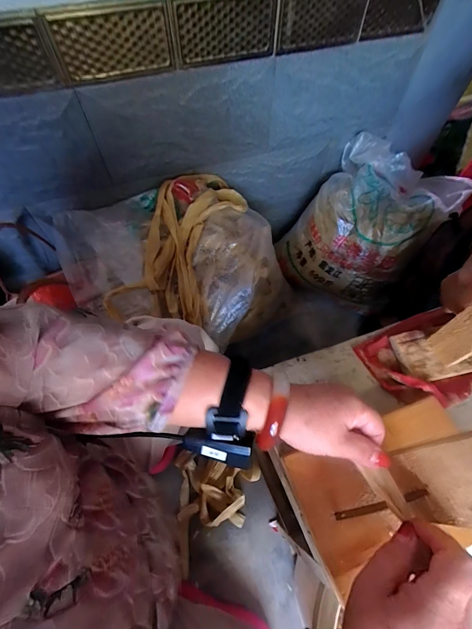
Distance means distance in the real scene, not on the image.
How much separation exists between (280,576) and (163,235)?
0.80m

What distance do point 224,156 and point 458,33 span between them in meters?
0.69

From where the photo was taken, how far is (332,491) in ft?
0.99

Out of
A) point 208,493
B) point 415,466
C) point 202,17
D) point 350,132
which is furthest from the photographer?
point 350,132

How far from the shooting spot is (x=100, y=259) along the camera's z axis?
0.61m

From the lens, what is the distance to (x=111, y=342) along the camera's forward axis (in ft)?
0.81

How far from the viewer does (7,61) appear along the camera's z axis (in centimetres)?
48.3

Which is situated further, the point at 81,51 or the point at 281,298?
the point at 281,298

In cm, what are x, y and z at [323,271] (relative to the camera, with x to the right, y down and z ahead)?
(25.9, -12.4, 85.5)

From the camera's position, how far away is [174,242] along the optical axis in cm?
64.0

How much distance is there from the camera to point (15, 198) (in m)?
0.64

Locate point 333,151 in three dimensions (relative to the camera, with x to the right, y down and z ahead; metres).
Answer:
(0.298, -0.494, 0.893)

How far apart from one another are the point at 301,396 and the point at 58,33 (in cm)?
64.3

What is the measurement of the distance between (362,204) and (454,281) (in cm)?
44.1

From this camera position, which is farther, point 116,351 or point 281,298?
point 281,298

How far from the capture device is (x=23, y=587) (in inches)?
6.51

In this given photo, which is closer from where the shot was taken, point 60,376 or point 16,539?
point 16,539

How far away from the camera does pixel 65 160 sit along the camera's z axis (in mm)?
617

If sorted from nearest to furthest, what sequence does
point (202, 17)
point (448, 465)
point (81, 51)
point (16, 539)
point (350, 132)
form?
point (16, 539), point (448, 465), point (81, 51), point (202, 17), point (350, 132)

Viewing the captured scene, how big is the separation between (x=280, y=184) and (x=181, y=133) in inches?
13.75

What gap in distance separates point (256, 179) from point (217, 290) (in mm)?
430

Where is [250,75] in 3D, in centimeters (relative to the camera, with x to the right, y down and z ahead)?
(3.4, -52.7, 65.7)

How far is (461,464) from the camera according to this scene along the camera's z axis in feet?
0.64
